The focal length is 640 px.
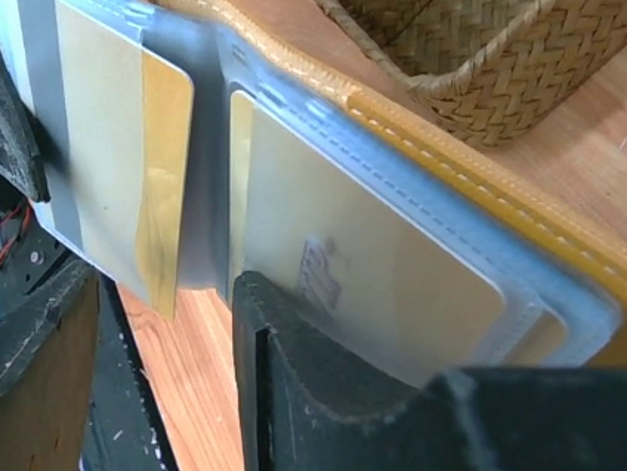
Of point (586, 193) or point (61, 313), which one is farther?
point (586, 193)

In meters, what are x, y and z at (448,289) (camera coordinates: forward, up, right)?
(0.105, -0.008, 0.020)

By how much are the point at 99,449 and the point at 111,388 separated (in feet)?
0.122

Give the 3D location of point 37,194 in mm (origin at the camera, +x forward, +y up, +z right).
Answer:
(148, 10, -68)

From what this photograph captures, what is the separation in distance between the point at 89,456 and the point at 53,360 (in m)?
0.325

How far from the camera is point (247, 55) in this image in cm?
10.5

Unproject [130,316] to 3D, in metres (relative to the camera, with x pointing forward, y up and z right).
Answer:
(0.393, -0.052, -0.116)

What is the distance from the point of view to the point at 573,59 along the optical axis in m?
0.251

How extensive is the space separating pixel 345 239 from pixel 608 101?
0.193 metres

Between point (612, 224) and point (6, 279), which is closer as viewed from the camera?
point (612, 224)

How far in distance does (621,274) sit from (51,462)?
0.288 ft

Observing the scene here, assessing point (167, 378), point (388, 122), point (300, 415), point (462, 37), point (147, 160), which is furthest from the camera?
point (167, 378)

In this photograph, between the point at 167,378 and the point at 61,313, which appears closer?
the point at 61,313

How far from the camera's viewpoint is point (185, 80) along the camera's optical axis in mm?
108

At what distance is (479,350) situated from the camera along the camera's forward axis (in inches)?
4.23

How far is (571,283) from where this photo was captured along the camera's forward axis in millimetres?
96

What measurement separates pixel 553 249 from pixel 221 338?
10.66 inches

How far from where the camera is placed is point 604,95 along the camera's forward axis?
268 mm

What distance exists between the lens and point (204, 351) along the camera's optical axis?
0.351m

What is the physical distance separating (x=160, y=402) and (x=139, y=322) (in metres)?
0.053

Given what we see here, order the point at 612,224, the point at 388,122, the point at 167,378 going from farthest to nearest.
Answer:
the point at 167,378, the point at 612,224, the point at 388,122

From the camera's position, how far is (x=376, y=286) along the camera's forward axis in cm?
11.5

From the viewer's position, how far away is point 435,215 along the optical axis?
101 mm
